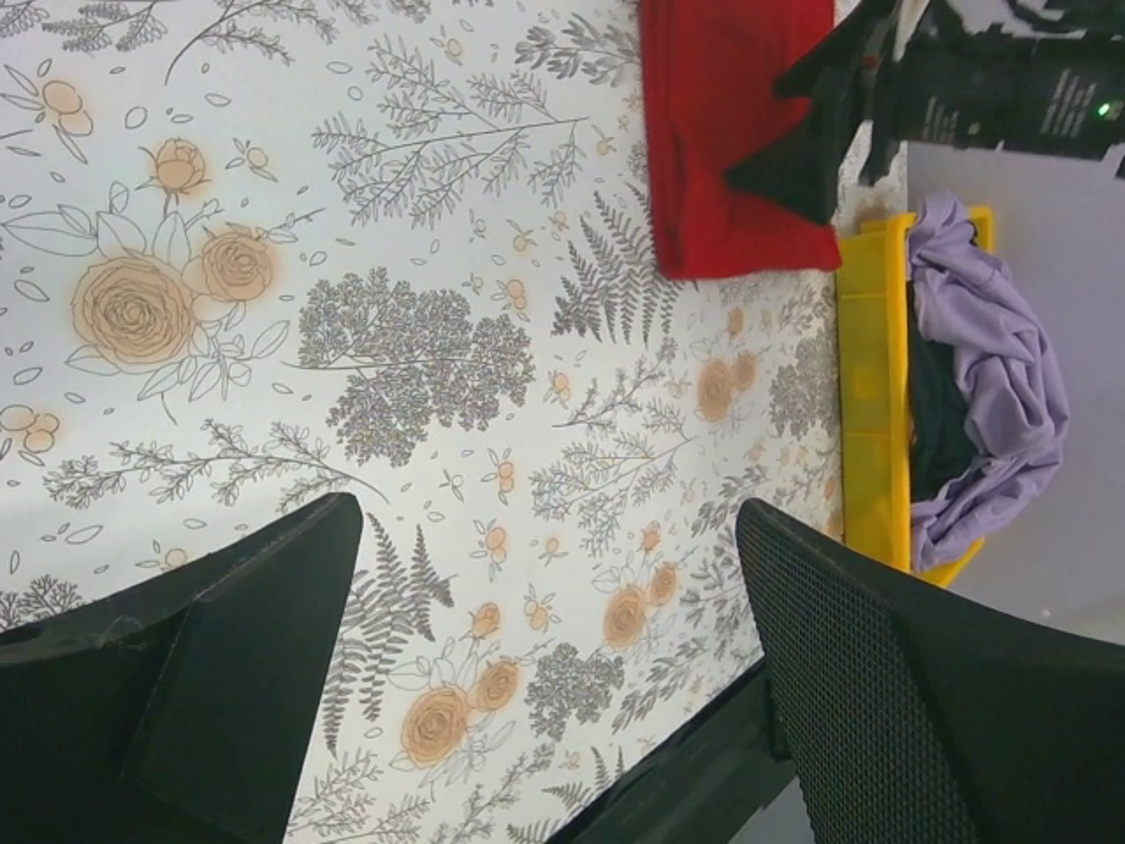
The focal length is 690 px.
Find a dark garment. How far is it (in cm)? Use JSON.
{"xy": [943, 452], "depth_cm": 60.2}
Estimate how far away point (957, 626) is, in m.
0.08
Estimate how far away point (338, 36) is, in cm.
28.8
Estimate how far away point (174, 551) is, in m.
0.26
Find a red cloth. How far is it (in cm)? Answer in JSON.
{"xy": [712, 53], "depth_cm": 45.1}
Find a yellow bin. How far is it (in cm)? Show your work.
Location: (872, 273)
Edges: (841, 392), (908, 392)
Span in pixels = 908 - 841 = 67 px
Physical span: about 5.8 cm
Depth = focal length * physical span / span in pixels = 690 * 5.8 / 67 = 59.7 cm
